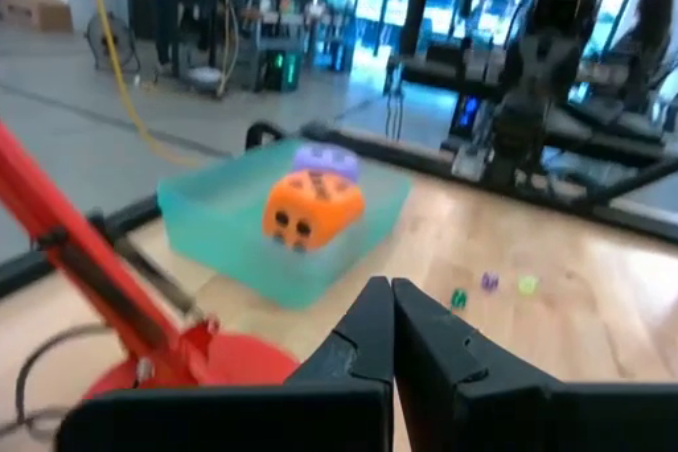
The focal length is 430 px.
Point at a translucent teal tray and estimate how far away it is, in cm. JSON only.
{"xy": [286, 268], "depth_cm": 36.1}
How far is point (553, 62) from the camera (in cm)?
43.9
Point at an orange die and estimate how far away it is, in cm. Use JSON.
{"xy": [315, 202], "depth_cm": 39.6}
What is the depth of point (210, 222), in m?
0.38
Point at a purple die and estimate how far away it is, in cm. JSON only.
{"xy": [317, 156], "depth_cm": 50.4}
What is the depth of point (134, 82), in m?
4.10
